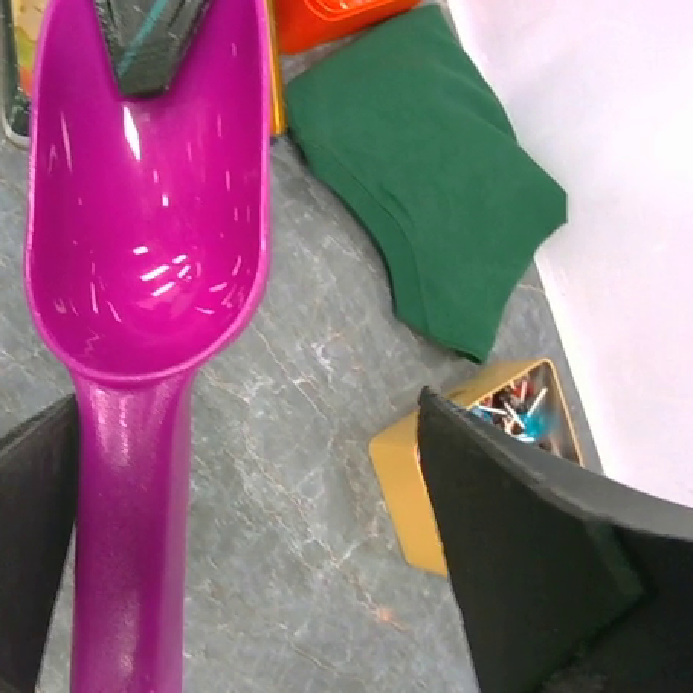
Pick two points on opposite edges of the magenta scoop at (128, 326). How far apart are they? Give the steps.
True size ≈ 4.7 cm
Endpoints: (37, 326), (243, 326)
Apparent size = 243 - 37 = 206 px
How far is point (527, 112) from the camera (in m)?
0.581
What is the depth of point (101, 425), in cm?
12.6
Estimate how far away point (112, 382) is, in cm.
12.5
